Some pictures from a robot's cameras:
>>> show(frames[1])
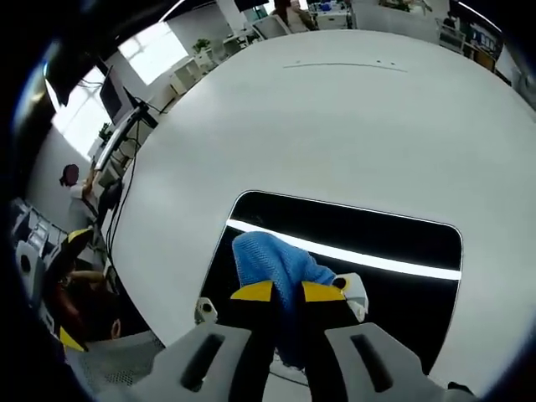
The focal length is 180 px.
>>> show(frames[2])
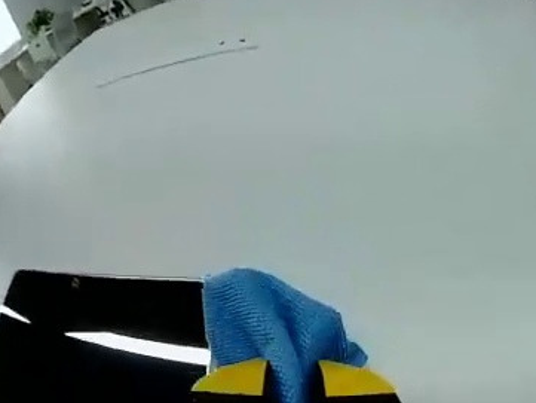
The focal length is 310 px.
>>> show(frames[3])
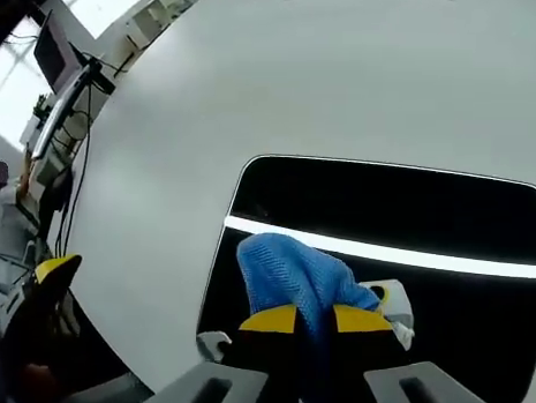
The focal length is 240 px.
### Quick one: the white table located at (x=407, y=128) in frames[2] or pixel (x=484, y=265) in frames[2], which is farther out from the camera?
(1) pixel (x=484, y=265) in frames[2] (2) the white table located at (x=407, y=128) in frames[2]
(2)

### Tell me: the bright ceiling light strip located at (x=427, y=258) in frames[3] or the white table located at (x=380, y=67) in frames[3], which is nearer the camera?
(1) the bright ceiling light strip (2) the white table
(1)

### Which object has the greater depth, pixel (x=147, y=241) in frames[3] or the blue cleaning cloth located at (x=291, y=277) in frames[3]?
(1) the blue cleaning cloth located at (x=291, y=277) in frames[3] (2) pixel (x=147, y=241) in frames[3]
(2)

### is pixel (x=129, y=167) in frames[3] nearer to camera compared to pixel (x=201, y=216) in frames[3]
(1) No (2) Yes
(1)

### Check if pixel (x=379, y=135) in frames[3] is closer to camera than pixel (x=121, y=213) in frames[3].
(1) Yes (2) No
(1)

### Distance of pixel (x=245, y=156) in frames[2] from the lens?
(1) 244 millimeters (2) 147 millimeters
(1)

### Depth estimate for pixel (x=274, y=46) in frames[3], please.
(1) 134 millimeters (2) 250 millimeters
(2)

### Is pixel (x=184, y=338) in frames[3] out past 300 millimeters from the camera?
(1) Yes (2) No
(2)

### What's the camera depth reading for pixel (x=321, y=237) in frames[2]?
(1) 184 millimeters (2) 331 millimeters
(1)

